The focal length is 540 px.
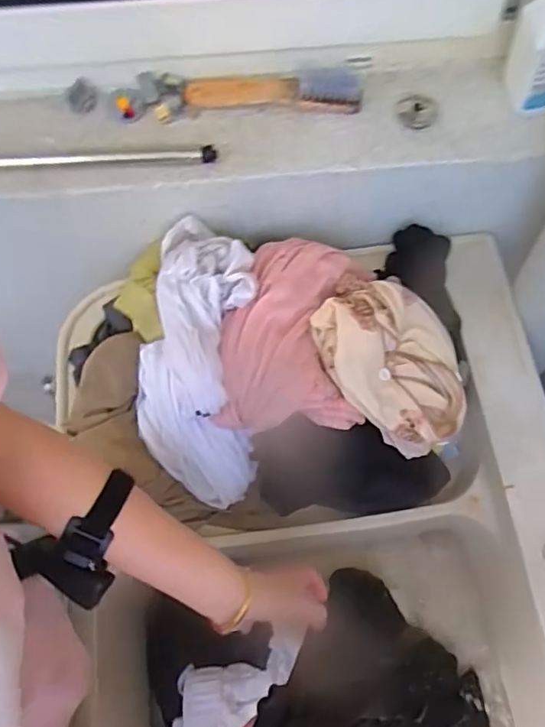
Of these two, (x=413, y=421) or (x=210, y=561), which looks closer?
(x=210, y=561)

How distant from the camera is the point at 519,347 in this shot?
682mm

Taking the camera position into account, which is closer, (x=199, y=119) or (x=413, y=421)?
(x=413, y=421)

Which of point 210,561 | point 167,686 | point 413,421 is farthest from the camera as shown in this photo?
point 167,686

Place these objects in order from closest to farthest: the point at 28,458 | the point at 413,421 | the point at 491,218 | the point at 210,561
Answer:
the point at 28,458 → the point at 210,561 → the point at 413,421 → the point at 491,218

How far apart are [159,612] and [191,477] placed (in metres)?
0.212

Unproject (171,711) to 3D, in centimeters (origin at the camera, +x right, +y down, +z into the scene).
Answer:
(-12.5, 42.9, 64.1)

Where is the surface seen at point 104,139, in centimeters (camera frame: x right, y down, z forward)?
(-19.6, -26.1, 70.6)

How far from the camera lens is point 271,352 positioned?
23.65 inches

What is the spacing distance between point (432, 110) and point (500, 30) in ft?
0.385

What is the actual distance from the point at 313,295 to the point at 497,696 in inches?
22.39

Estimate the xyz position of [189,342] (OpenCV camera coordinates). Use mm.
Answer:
(-89, -21, 614)

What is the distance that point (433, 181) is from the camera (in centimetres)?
67.0

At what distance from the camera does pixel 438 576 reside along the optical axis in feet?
2.316

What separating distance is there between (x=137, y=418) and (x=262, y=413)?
0.153 meters

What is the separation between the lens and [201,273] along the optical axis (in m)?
0.638

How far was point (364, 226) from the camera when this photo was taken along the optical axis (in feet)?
2.438

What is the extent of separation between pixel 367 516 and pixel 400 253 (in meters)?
0.353

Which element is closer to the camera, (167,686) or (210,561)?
(210,561)

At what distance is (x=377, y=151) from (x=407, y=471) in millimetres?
382

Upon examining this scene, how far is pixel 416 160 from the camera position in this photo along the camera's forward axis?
648 millimetres

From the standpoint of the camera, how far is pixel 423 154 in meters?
0.657

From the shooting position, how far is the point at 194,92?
688mm
